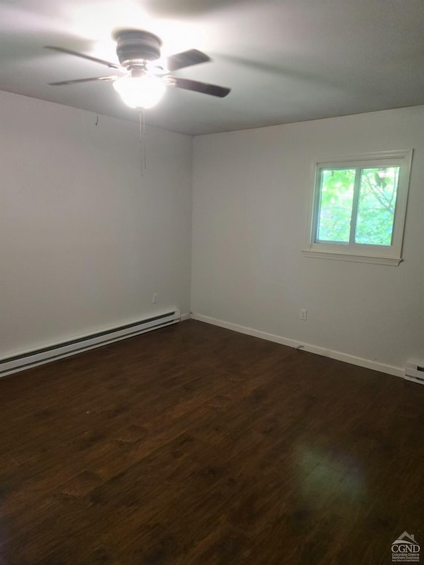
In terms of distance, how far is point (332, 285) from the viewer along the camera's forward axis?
378 cm

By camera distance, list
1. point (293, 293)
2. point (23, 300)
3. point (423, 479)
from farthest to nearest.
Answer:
1. point (293, 293)
2. point (23, 300)
3. point (423, 479)

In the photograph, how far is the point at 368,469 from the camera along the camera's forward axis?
87.5 inches

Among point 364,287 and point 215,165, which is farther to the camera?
point 215,165

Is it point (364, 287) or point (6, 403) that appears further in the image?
point (364, 287)

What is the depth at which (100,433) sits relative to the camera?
98.0 inches

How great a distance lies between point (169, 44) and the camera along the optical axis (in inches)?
76.6

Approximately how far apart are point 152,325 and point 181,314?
1.81 feet

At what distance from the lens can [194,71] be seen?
2.37 metres

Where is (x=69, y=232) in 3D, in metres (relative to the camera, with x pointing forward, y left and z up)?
(3.60, 1.41, 0.50)

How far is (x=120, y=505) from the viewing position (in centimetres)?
191

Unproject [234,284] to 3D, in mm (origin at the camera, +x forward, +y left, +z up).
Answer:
(4578, -288, -25)

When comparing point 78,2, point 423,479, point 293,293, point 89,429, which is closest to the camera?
point 78,2

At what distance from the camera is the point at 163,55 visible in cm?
210

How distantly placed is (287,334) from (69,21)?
3453mm

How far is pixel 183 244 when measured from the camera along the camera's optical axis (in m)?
4.82

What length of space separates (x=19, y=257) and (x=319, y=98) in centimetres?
289

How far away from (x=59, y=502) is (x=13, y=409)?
1109 mm

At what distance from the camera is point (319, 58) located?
2059 mm

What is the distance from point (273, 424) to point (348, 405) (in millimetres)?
715

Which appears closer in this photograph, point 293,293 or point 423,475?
point 423,475

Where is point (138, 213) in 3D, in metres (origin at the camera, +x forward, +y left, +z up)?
(4.21, 0.85, 0.80)

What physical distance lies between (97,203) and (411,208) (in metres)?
3.01
